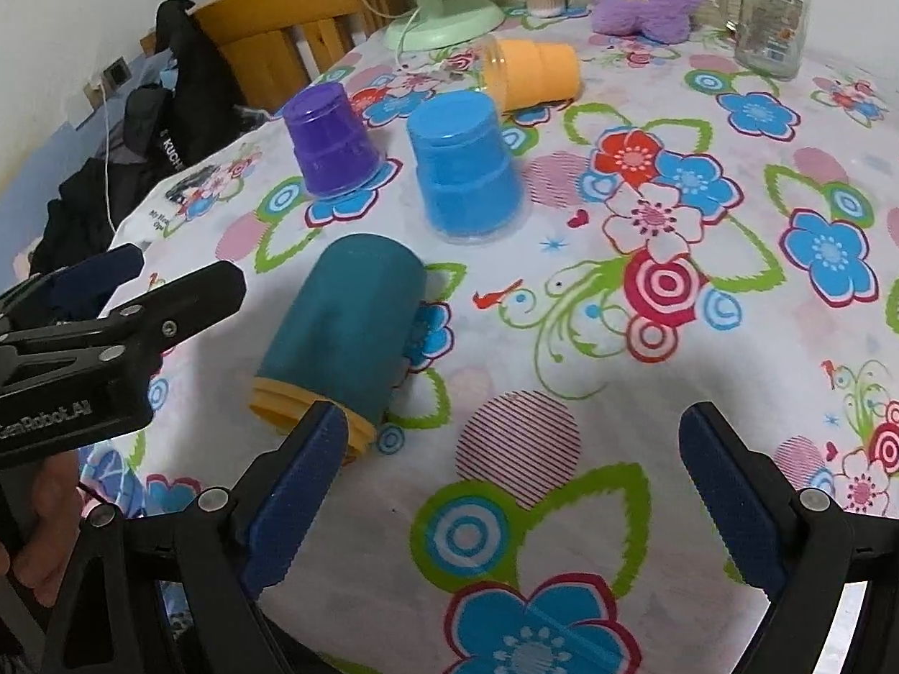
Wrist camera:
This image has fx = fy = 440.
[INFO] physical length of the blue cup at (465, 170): 3.6 inches
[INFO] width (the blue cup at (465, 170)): 2.2 inches
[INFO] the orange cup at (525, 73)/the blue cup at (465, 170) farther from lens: the orange cup
